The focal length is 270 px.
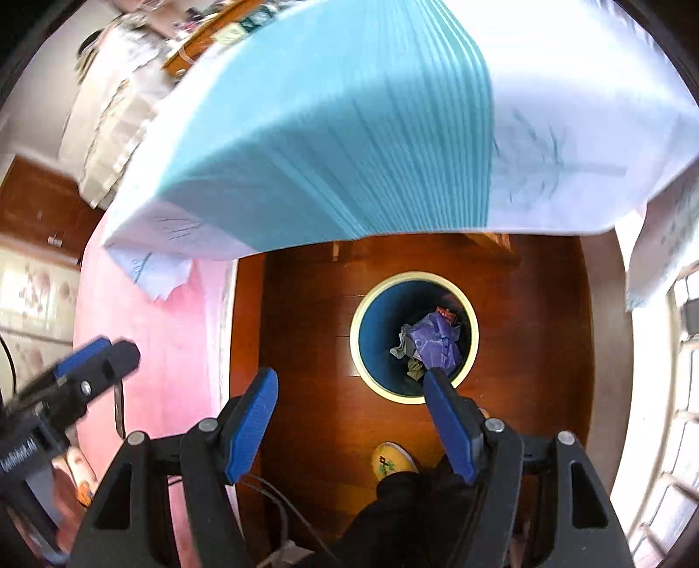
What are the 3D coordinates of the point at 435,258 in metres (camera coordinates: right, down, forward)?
(0.235, -0.120, 0.715)

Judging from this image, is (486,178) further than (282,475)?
No

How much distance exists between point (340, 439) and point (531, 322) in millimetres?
636

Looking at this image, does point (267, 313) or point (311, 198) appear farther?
point (267, 313)

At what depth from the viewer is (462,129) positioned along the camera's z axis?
9.5 cm

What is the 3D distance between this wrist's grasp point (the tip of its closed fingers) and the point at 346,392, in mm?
670

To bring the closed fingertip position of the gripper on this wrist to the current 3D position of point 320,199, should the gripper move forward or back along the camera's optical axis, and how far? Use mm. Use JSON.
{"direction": "forward", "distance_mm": 38}

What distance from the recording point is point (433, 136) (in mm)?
103

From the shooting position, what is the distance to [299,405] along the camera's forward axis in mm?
816

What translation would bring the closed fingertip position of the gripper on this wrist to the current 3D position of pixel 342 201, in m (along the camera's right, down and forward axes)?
(-0.006, -0.102, 0.039)

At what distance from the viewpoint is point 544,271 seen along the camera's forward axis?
57.7cm

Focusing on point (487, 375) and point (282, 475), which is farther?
point (282, 475)

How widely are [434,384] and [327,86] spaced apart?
0.139 meters

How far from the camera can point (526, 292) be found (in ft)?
1.949

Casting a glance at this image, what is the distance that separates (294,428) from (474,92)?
92.4cm

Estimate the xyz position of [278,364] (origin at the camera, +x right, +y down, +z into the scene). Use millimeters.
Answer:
(-247, 216, 875)

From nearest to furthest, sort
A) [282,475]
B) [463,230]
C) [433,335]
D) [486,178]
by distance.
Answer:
[486,178], [463,230], [433,335], [282,475]

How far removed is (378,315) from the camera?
0.565 meters

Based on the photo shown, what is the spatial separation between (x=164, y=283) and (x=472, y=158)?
451mm

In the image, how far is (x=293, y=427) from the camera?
81.1 cm

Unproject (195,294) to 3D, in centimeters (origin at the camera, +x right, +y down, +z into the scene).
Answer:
(-34.4, -1.4, 52.0)

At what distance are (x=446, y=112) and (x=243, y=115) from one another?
0.110 meters

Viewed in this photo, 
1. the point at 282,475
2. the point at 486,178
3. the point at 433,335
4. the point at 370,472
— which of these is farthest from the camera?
the point at 282,475

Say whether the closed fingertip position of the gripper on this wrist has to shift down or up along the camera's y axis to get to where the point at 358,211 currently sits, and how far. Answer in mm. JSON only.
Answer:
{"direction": "up", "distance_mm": 99}

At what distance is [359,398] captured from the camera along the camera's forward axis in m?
0.737

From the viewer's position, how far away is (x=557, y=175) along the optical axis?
0.104m

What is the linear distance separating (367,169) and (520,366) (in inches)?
25.83
